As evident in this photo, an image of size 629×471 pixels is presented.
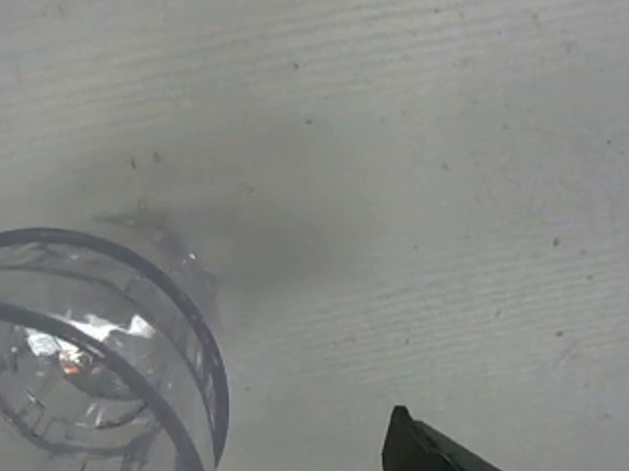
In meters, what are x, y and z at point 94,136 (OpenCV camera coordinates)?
(-0.072, -0.033, 0.254)

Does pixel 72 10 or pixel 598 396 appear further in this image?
pixel 598 396

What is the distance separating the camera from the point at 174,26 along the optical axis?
0.249 meters

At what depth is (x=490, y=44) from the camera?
9.94 inches

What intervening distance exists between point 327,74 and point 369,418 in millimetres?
117

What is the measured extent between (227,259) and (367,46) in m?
0.080

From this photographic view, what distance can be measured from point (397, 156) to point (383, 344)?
63 millimetres

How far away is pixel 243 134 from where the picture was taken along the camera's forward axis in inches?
10.03

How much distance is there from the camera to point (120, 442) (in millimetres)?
269

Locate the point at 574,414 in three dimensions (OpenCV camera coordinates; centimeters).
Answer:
(8.9, 6.2, 27.3)

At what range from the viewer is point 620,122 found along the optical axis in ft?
0.844

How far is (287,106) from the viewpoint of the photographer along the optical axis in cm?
25.4

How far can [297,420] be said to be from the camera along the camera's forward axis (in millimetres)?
272

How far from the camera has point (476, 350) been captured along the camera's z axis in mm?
269

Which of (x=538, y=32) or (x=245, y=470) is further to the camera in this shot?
(x=245, y=470)

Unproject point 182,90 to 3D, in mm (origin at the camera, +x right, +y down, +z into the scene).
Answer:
(-43, -46, 252)

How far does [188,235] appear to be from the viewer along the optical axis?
0.852 feet

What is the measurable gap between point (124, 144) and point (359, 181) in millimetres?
77

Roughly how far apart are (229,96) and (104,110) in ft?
0.135

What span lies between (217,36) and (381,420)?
140 mm

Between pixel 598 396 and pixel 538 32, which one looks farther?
pixel 598 396
